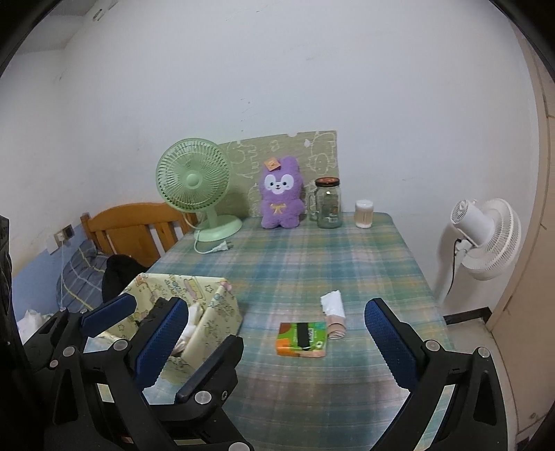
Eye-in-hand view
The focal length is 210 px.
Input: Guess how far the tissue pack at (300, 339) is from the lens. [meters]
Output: 0.28 meters
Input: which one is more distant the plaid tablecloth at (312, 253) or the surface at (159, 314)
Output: the plaid tablecloth at (312, 253)
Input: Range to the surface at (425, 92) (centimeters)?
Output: 45 centimeters
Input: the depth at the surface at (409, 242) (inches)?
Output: 28 inches
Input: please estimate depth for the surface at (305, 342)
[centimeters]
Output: 28 centimeters
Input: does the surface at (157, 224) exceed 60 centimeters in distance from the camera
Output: yes
